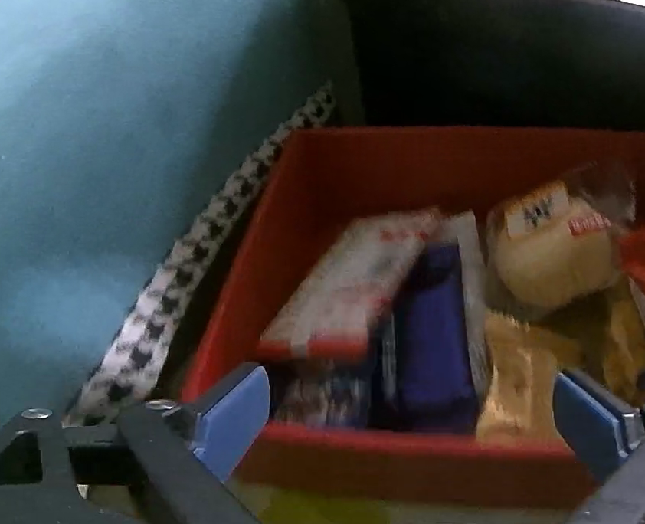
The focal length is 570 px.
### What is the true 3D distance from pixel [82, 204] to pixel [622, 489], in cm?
around 22.6 centimeters

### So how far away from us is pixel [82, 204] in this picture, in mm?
around 234 millimeters

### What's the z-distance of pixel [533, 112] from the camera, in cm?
around 32.7 centimeters

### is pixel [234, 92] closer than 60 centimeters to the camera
yes

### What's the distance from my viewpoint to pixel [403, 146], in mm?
around 317 millimeters

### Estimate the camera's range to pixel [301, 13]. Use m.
around 0.325 meters

